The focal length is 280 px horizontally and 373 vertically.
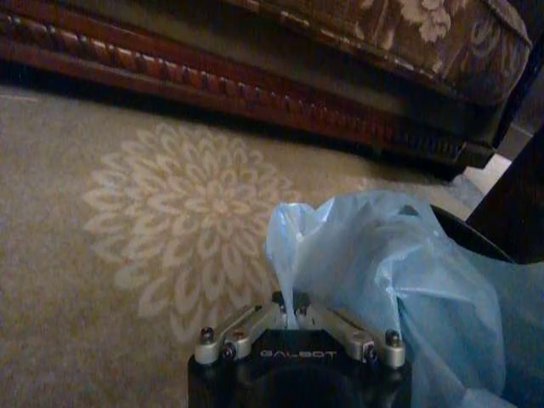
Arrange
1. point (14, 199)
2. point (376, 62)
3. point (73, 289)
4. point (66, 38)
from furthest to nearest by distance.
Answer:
1. point (376, 62)
2. point (66, 38)
3. point (14, 199)
4. point (73, 289)

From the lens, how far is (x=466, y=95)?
2.586 ft

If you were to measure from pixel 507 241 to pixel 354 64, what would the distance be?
0.439 m

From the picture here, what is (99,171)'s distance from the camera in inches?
18.97

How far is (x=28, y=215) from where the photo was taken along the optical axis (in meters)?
0.386

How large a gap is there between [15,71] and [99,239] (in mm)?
370

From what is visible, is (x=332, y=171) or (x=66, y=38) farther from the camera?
(x=332, y=171)

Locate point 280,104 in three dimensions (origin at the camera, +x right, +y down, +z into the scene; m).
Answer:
(0.010, -0.184, 0.666)

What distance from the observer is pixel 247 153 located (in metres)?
0.702

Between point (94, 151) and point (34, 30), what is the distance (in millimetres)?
157

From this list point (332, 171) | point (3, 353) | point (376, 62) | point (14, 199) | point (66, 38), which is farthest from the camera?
point (332, 171)

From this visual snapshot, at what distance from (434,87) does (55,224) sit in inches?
34.20

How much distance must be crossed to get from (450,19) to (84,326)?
0.821m

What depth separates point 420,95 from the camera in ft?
2.797

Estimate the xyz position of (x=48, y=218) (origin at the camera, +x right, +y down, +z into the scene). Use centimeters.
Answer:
(-32.9, 1.2, 39.6)

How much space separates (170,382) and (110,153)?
1.155 feet

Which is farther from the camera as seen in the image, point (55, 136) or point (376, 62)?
point (376, 62)

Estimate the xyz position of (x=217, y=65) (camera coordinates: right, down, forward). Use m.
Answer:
(-0.123, -0.218, 0.569)

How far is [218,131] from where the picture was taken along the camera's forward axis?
70.8 centimetres

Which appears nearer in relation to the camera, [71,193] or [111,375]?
[111,375]

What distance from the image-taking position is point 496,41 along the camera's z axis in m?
0.737

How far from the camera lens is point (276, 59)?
615 mm

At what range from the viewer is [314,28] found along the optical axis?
1.684ft
